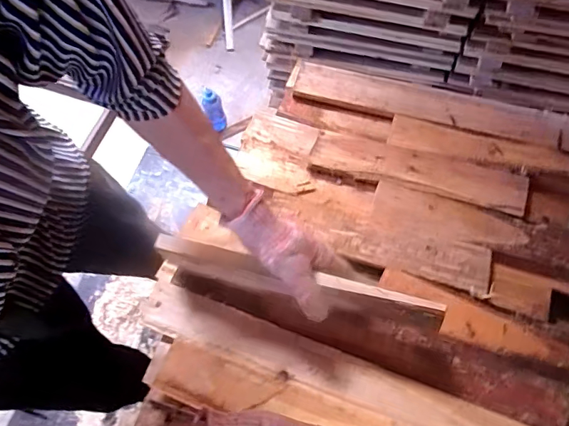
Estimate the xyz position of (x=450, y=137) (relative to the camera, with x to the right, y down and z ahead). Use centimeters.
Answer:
(25.2, -11.5, 67.4)

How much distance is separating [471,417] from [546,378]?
4.16 inches

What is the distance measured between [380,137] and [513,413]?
0.404 m

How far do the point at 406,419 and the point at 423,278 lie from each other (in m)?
0.173

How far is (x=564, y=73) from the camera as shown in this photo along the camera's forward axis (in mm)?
1070

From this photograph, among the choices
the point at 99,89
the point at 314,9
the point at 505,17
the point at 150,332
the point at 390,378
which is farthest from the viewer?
the point at 150,332

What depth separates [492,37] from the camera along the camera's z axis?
1.039 metres

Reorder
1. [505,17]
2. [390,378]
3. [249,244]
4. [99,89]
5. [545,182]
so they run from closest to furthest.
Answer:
[99,89], [249,244], [390,378], [545,182], [505,17]

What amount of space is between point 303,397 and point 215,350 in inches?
4.82

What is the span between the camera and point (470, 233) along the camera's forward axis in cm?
60.8

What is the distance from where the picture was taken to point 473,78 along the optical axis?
1.156m

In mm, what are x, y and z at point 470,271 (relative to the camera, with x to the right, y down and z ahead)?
(244, 76, 583)

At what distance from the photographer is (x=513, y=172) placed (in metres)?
0.645

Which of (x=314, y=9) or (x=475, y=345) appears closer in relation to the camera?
(x=475, y=345)

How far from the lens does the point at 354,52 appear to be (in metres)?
1.200

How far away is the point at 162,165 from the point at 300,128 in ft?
2.710

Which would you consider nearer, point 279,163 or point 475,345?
point 475,345

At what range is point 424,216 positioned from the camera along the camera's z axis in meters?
0.619

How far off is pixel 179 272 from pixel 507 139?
515mm

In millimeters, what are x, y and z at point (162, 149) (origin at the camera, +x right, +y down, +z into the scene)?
(-120, -63, 438)

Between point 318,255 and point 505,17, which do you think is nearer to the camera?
point 318,255

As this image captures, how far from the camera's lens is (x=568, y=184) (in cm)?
64.3

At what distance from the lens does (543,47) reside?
101.9 centimetres
